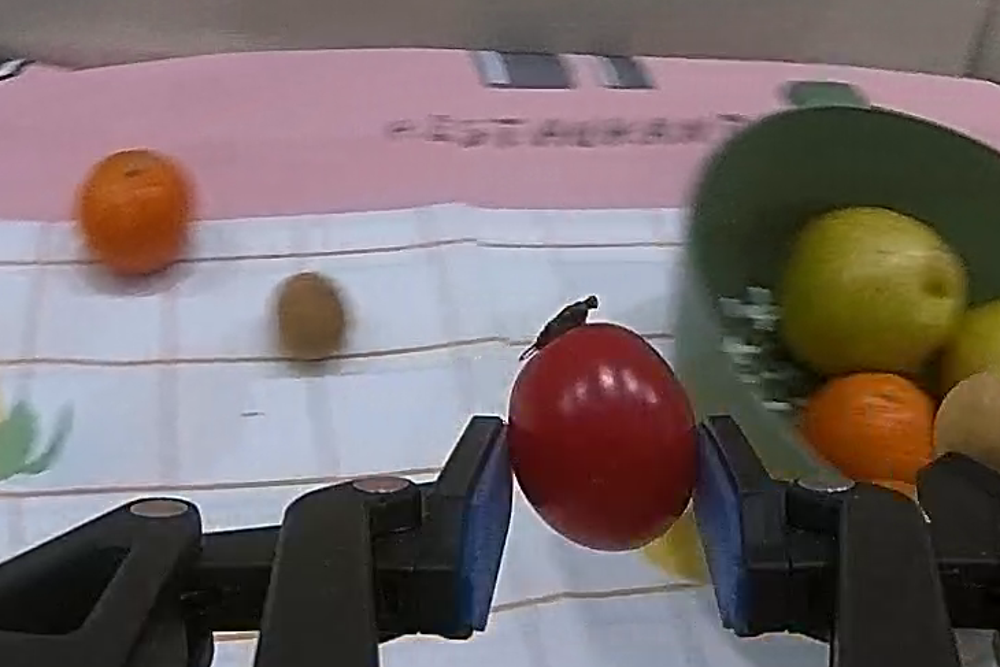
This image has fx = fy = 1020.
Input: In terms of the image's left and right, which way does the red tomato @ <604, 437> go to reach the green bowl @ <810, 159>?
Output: right
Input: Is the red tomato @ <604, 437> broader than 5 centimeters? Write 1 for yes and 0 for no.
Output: 0
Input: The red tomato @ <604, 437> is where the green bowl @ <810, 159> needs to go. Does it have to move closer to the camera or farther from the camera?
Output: closer
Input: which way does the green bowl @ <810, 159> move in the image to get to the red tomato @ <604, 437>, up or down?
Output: down
